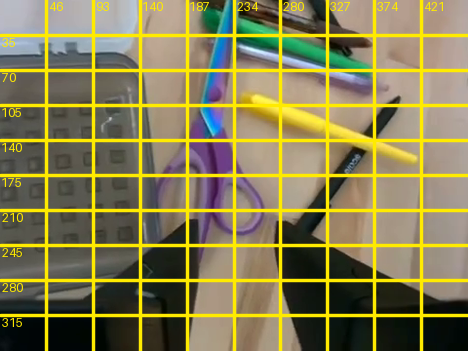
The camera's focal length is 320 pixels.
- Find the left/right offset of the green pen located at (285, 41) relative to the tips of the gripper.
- Right by 0.044 m
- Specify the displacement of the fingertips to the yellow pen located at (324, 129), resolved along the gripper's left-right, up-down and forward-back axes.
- Right by 0.071 m, up by 0.012 m, forward by 0.127 m
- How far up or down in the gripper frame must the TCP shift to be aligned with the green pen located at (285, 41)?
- Up by 0.071 m
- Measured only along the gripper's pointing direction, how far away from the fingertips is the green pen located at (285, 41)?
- 0.152 m
